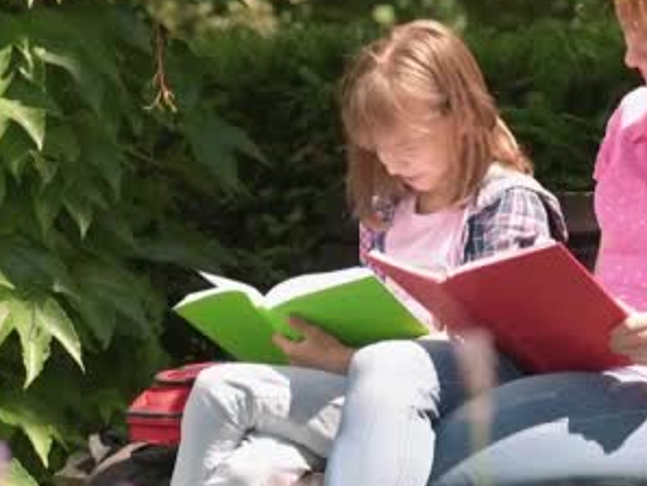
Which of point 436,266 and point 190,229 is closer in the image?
point 436,266

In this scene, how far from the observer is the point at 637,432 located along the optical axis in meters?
6.63

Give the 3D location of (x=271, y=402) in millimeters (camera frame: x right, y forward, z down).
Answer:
(-82, 6867, 249)

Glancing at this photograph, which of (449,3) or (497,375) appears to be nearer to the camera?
(497,375)

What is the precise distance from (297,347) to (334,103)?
7.64ft

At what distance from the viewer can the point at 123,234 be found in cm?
826

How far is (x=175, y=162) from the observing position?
8.79m

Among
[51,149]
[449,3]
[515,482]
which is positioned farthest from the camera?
[449,3]

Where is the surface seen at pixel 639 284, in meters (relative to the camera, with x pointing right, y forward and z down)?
(0.51, 7.12, 0.07)

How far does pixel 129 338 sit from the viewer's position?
8482mm

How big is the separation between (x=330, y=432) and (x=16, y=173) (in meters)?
1.09

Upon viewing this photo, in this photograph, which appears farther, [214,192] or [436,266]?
[214,192]

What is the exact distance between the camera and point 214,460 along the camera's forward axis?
268 inches

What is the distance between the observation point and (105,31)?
8145 millimetres

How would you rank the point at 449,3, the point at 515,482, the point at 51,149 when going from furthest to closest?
1. the point at 449,3
2. the point at 51,149
3. the point at 515,482

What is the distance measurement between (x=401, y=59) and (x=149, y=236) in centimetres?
136

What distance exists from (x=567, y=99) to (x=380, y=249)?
120cm

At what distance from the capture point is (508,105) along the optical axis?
29.3ft

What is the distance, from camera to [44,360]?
7.94 meters

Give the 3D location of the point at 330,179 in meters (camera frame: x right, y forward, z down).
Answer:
(0.01, 9.44, -0.14)

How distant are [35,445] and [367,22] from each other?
2.33 m

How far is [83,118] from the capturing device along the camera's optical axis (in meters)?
8.02

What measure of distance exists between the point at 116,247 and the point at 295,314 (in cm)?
141
